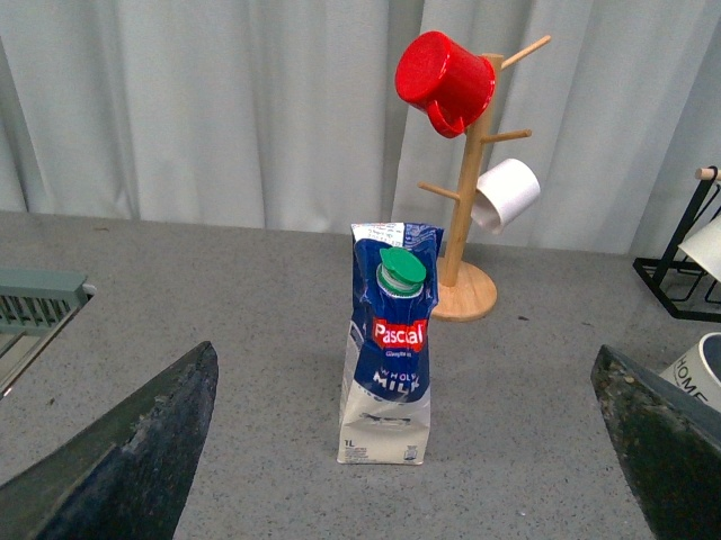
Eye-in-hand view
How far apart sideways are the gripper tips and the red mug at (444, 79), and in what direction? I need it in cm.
Maybe 6.4 cm right.

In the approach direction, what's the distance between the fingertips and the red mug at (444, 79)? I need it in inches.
Something like 13.6 in.

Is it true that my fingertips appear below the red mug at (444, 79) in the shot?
Yes.

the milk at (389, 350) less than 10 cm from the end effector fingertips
No.

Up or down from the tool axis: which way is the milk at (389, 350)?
Go down.

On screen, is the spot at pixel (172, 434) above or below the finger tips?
The spot at pixel (172, 434) appears below the finger tips in the picture.

